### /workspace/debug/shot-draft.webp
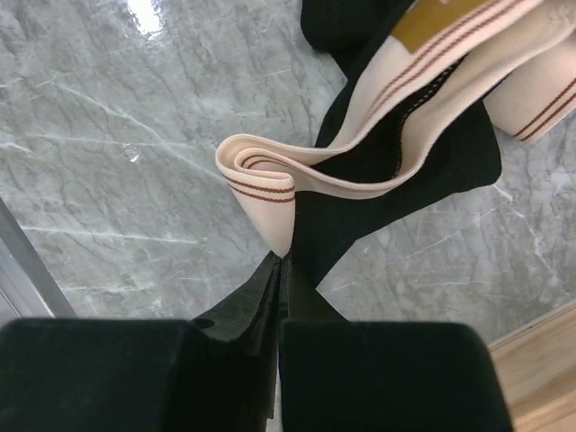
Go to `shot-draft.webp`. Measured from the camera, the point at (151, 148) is 0.175 m away.
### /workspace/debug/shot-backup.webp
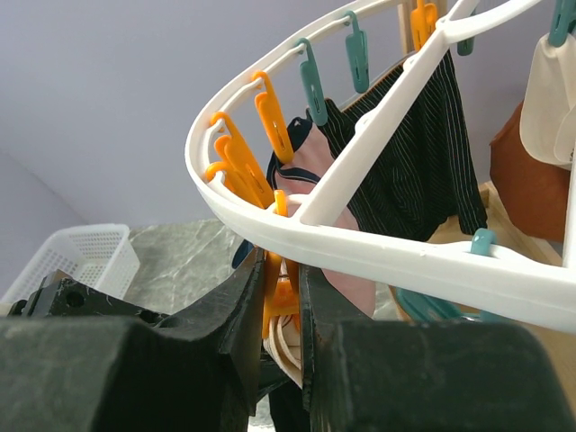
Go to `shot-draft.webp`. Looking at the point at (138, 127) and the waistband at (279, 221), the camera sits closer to the waistband at (279, 221).
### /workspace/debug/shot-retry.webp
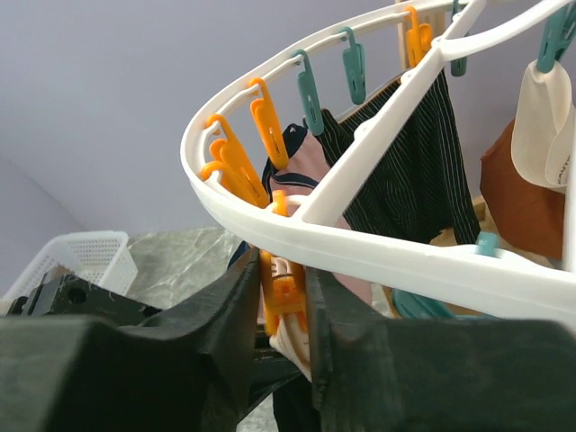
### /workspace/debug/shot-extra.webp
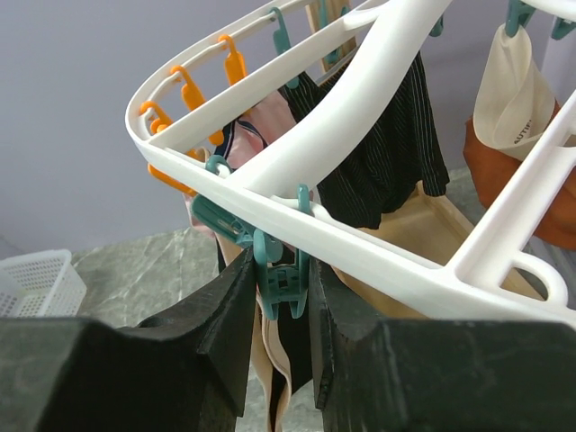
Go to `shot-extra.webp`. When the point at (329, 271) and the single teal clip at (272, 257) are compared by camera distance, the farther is the single teal clip at (272, 257).
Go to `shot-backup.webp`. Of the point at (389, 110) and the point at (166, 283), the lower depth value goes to the point at (389, 110).
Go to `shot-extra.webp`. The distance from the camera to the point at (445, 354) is 0.032 m.
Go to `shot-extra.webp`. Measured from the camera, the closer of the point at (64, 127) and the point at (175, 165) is the point at (175, 165).
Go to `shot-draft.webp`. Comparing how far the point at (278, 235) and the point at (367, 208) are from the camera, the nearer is the point at (278, 235).
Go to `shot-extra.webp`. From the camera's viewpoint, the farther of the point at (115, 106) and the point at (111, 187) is the point at (111, 187).
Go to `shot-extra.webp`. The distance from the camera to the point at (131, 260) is 0.824 m.
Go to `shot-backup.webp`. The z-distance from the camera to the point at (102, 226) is 0.816 m.
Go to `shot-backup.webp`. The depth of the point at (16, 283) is 0.775 m.
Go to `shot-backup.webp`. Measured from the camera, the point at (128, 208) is 0.903 m away.
